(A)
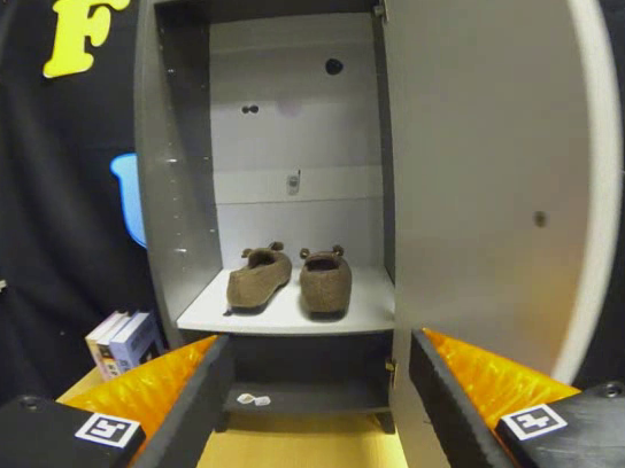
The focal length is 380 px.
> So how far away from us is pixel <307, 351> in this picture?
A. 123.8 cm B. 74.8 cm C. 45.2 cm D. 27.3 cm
B. 74.8 cm
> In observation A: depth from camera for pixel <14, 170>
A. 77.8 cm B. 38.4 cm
A. 77.8 cm
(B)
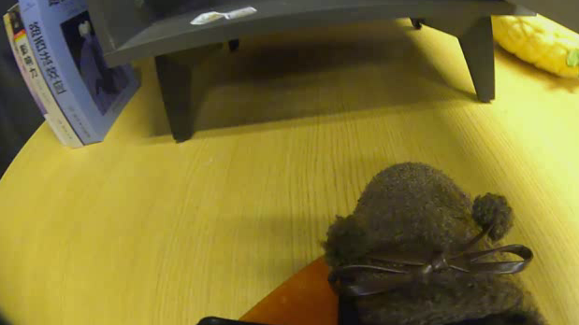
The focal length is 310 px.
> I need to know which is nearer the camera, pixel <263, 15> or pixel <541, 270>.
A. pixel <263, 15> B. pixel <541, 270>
B. pixel <541, 270>
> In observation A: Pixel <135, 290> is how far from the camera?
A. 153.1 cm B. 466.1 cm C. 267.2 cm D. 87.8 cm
D. 87.8 cm
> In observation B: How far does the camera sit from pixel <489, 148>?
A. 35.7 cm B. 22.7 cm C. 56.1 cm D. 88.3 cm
B. 22.7 cm
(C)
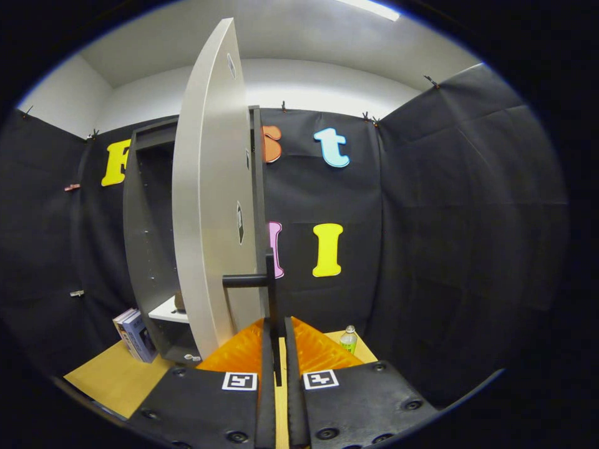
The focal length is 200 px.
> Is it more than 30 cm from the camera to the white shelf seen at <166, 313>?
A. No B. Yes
B. Yes
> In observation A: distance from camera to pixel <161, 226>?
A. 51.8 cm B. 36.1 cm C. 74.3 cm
A. 51.8 cm
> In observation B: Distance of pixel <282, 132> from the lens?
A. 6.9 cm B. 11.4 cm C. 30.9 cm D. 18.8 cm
C. 30.9 cm
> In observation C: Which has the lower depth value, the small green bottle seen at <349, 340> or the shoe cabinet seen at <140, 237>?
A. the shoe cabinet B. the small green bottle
A. the shoe cabinet
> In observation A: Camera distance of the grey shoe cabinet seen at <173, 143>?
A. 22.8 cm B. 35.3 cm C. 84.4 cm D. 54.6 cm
D. 54.6 cm
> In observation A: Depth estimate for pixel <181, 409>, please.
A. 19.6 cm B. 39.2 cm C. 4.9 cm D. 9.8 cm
D. 9.8 cm
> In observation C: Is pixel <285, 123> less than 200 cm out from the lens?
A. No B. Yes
B. Yes
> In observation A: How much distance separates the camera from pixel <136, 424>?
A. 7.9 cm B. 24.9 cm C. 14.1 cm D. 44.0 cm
A. 7.9 cm
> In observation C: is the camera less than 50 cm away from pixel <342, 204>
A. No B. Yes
A. No
